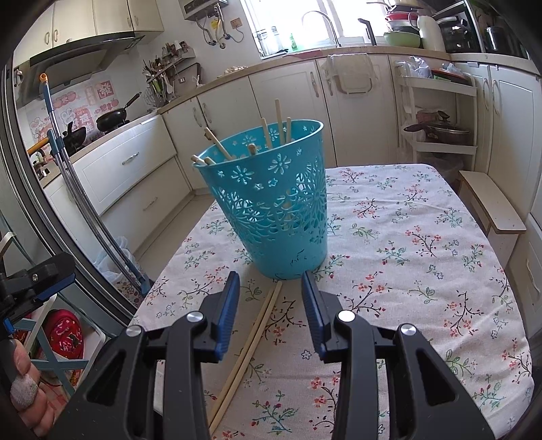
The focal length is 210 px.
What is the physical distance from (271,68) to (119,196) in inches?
42.79

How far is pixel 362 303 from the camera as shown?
0.191 meters

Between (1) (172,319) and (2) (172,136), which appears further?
(2) (172,136)

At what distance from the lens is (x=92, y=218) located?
1.649 ft

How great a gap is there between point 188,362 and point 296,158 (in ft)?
0.483

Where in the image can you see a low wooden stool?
[495,206]

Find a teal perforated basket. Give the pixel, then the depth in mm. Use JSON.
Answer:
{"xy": [274, 203], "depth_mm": 174}

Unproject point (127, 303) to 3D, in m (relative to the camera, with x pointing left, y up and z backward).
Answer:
(0.409, -0.219, -0.463)

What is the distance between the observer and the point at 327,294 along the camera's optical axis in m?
0.097

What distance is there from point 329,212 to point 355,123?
849mm

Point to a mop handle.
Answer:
(78,190)

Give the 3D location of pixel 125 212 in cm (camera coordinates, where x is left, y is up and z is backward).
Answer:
(86.7, 8.8, -102.1)

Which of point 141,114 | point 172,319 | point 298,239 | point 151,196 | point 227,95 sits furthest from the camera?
point 141,114

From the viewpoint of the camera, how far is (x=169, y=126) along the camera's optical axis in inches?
48.23

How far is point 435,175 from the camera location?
0.313 meters

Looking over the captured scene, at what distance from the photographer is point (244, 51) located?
1193 millimetres

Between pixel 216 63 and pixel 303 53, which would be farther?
pixel 216 63

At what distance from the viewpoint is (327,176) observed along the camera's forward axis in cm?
41.4

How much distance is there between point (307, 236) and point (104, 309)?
55.3 cm

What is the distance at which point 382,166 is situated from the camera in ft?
1.280

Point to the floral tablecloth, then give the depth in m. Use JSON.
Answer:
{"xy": [423, 250], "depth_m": 0.210}
